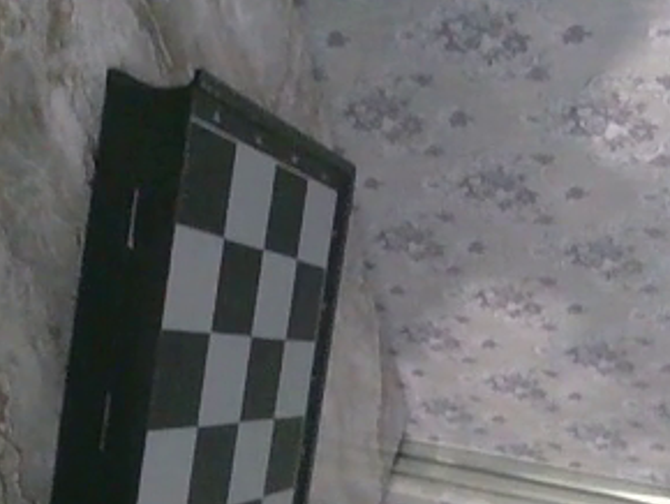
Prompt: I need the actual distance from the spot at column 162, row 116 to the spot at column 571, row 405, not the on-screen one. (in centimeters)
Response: Roughly 52.3 centimetres in a straight line.

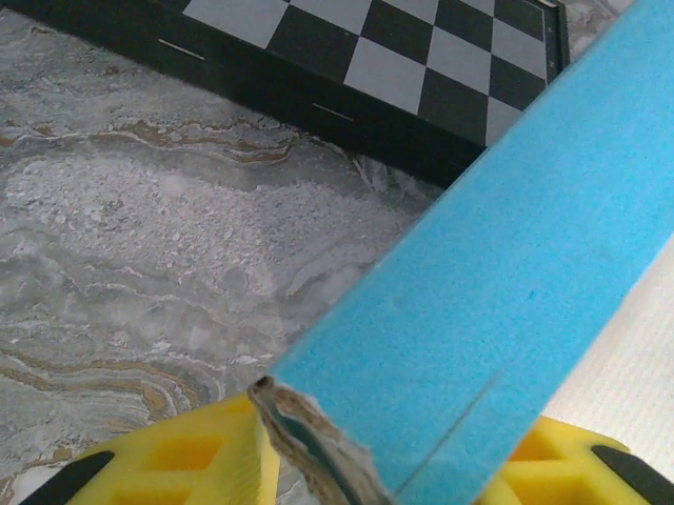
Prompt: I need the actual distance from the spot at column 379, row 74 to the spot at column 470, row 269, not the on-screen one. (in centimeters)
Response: Roughly 18.3 centimetres in a straight line.

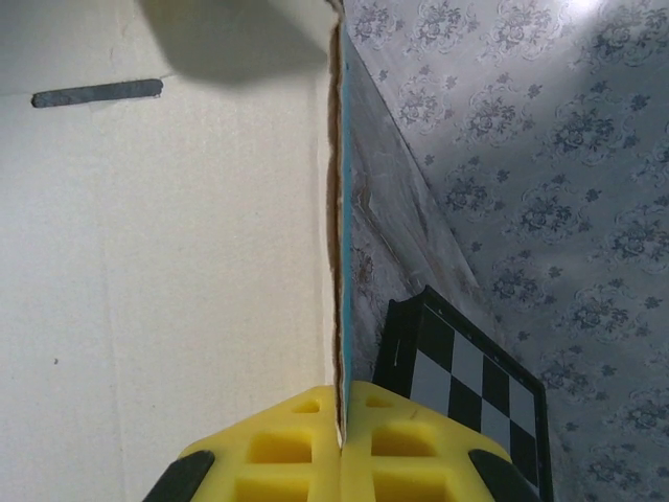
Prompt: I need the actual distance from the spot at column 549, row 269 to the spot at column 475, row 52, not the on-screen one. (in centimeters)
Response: Roughly 24.0 centimetres in a straight line.

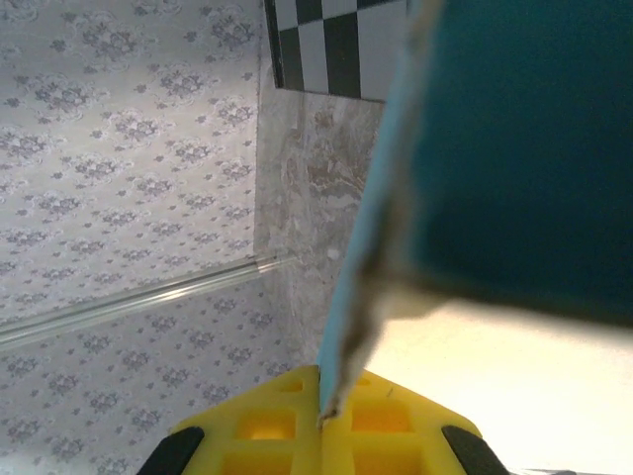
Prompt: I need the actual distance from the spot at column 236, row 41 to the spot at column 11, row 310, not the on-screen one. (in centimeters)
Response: Roughly 64.4 centimetres in a straight line.

